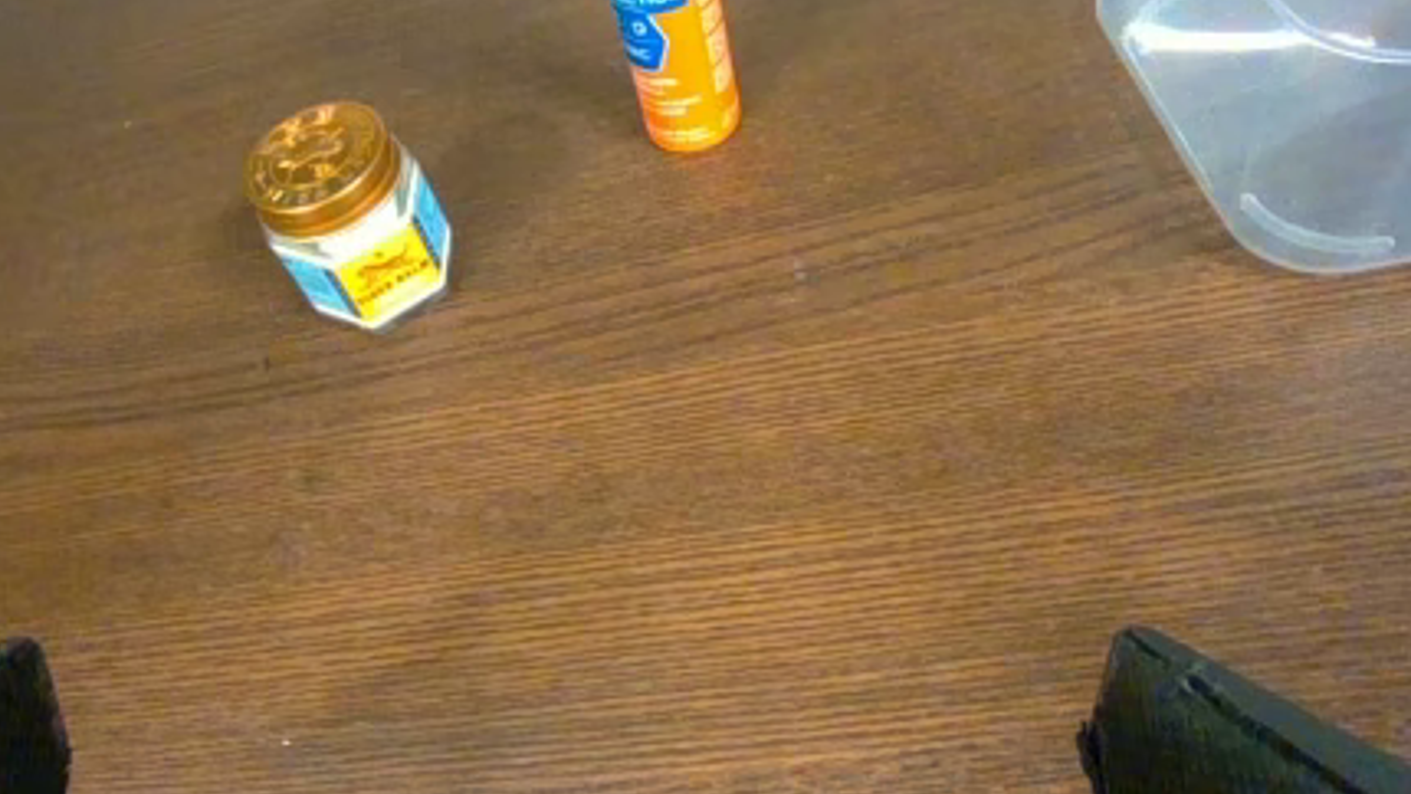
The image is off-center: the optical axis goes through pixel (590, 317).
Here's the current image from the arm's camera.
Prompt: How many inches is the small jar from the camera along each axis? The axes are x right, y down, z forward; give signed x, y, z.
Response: (-2.4, -1.2, 10.3)

